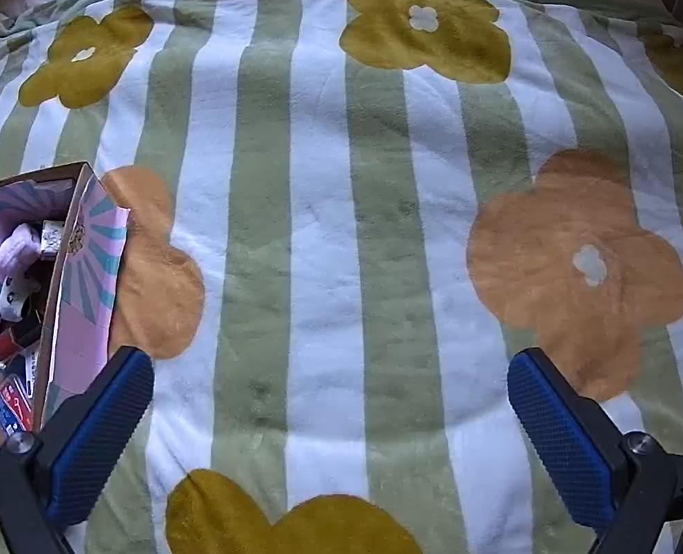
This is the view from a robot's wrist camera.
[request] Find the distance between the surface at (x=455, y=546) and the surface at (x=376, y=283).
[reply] 26.4 cm.
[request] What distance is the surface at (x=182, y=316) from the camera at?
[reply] 41.3 cm.
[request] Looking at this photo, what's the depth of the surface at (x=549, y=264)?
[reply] 41.2 cm.
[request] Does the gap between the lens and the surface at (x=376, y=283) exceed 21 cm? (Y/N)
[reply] Y.
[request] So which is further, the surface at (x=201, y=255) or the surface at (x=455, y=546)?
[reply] The surface at (x=201, y=255).
